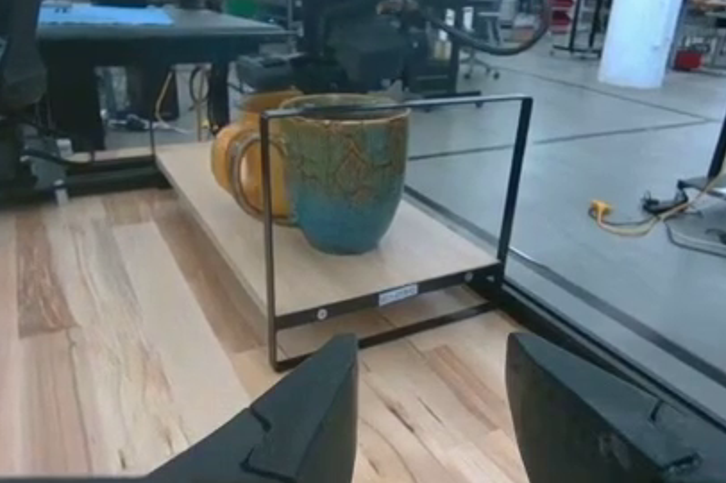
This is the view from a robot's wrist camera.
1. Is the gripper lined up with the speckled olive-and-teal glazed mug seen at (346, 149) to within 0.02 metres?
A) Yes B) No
B
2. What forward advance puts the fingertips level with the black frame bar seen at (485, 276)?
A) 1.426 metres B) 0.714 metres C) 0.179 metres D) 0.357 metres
D
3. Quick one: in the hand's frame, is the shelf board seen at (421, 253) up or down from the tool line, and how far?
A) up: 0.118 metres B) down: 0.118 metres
B
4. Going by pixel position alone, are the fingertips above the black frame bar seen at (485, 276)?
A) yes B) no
B
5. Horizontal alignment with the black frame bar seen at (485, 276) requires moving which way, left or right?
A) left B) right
B
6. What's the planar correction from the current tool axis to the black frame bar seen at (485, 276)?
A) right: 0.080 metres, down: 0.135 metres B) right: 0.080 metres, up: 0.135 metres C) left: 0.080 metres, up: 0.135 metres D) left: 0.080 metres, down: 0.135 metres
A
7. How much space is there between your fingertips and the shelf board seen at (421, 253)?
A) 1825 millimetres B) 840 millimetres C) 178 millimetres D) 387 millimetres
D
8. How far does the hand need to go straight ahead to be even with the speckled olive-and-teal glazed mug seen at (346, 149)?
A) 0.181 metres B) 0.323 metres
B
